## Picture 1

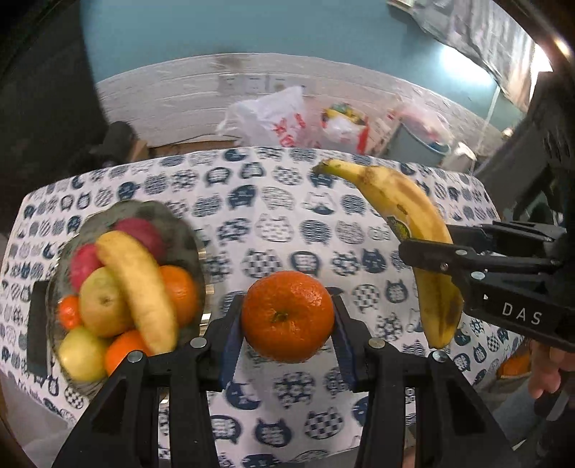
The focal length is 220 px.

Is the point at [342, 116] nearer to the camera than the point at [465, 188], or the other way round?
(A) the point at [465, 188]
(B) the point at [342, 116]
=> (A) the point at [465, 188]
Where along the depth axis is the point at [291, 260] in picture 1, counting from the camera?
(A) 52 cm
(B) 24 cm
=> (B) 24 cm
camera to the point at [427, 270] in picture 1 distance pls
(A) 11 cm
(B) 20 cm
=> (A) 11 cm
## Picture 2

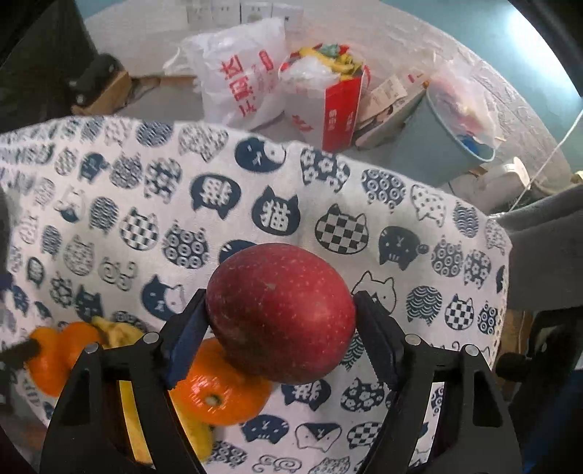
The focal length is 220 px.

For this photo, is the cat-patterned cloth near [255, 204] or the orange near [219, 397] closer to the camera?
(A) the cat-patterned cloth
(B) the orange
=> (B) the orange
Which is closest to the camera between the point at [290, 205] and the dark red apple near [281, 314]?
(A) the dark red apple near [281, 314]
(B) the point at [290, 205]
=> (A) the dark red apple near [281, 314]
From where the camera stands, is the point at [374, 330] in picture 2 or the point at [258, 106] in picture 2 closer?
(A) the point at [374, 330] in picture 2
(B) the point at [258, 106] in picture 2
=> (A) the point at [374, 330] in picture 2
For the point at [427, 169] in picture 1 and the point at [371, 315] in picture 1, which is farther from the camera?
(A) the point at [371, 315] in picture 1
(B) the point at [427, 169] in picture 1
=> (B) the point at [427, 169] in picture 1
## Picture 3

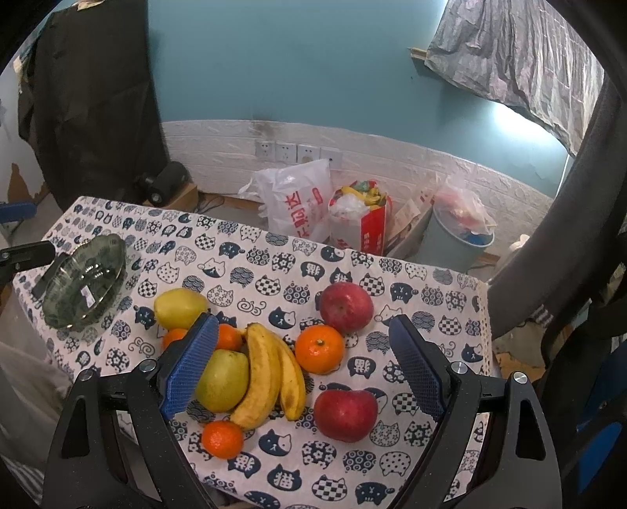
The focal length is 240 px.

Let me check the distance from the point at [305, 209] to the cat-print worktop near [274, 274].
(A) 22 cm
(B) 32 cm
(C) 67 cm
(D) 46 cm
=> (D) 46 cm
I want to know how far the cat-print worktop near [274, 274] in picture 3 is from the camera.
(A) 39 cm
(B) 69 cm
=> (A) 39 cm
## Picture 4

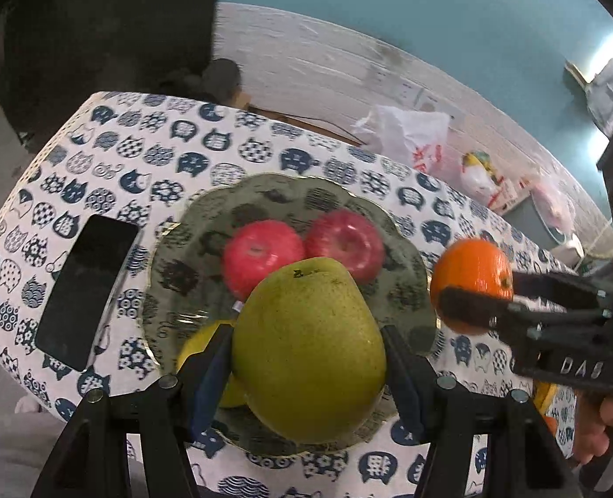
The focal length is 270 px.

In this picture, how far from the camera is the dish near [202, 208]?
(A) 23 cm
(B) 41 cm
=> (A) 23 cm
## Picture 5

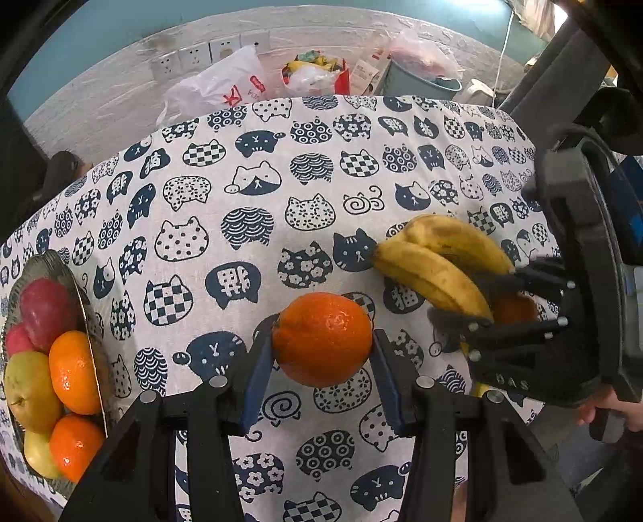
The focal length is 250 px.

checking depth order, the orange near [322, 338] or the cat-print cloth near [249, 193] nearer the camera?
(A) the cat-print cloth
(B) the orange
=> (B) the orange
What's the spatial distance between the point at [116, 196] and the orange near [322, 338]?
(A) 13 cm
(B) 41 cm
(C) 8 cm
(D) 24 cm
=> (D) 24 cm
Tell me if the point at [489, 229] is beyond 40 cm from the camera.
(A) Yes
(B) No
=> (B) No
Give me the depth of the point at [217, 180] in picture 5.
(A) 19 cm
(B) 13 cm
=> (A) 19 cm
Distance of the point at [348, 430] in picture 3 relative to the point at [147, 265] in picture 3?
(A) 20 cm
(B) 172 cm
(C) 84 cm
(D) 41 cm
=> (D) 41 cm
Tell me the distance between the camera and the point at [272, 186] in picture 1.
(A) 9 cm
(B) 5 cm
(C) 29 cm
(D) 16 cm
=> (C) 29 cm
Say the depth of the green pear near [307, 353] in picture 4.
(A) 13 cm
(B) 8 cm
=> (B) 8 cm
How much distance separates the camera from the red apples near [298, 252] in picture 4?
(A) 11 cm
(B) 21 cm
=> (B) 21 cm
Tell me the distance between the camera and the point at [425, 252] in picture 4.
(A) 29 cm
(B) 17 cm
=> (A) 29 cm
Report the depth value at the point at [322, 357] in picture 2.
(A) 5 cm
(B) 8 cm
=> (B) 8 cm
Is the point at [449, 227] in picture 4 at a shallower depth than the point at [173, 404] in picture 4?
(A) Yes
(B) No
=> (B) No
